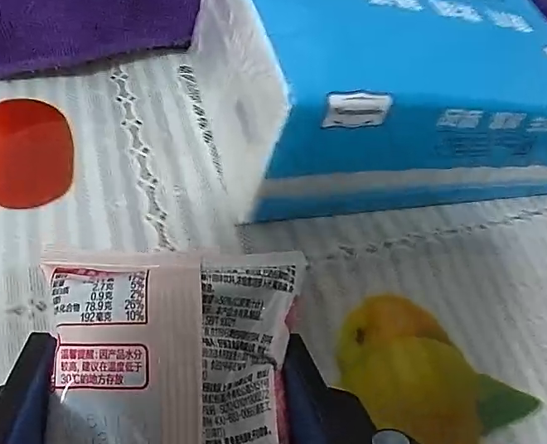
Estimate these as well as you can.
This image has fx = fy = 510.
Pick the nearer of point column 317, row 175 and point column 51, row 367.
point column 51, row 367
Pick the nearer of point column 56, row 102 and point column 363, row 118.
point column 363, row 118
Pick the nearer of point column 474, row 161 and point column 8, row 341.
point column 8, row 341
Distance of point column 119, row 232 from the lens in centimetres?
14.5
